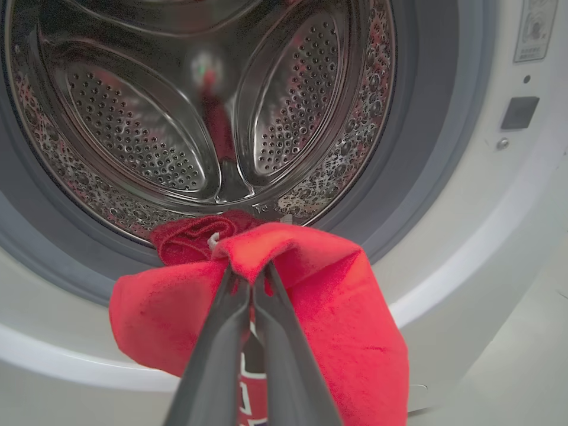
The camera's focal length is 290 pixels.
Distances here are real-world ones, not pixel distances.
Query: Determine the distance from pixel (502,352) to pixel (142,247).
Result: About 63.0 centimetres.
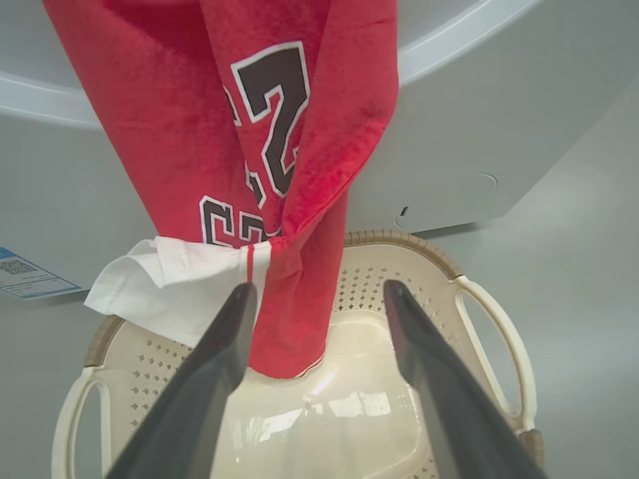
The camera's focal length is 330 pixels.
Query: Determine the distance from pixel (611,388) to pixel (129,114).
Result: About 49.0 centimetres.
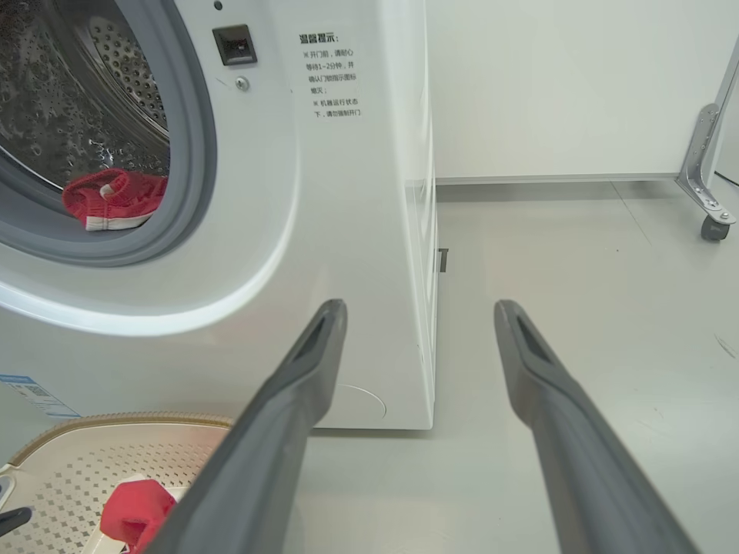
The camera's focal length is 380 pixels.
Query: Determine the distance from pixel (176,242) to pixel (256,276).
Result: About 7.0 centimetres.
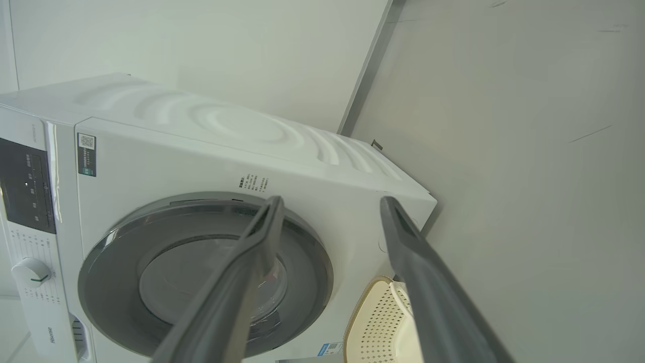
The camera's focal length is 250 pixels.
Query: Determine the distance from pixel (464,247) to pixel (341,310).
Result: About 32.7 centimetres.
